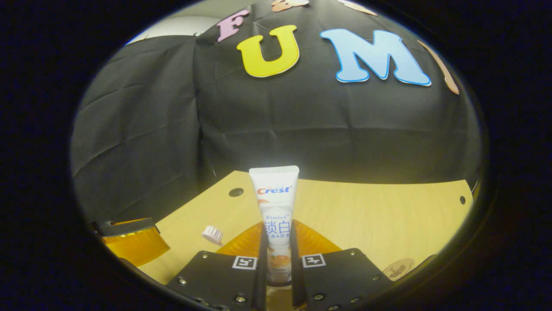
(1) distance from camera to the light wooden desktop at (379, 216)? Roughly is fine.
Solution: 235mm.
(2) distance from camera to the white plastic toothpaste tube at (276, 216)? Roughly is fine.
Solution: 109mm.
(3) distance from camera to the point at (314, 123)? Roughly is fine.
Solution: 466mm.
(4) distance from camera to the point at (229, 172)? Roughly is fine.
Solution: 781mm.
